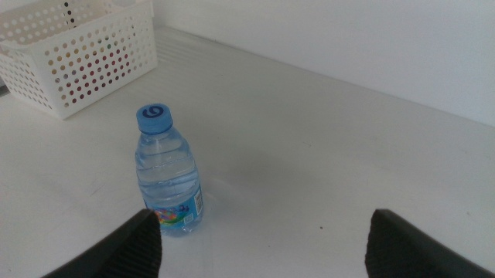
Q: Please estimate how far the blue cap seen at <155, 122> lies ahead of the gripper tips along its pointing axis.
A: Along the gripper's pointing direction, the blue cap seen at <155, 122> lies ahead of the fingertips by 199 mm.
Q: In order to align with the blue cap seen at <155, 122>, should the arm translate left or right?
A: With respect to the fingers, the blue cap seen at <155, 122> is located on the left.
